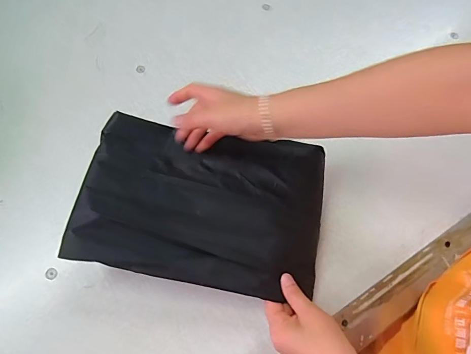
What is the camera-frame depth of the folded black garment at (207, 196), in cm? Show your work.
Edge pixels: (80, 185), (319, 227)
Real size parallel to the image plane ~ 29.0 cm
Size in pixels = sqrt((319 - 80)**2 + (227 - 185)**2) = 243 px
Focal length ~ 340 px
Depth = focal length * real size / size in pixels = 340 * 29.0 / 243 = 40.6 cm
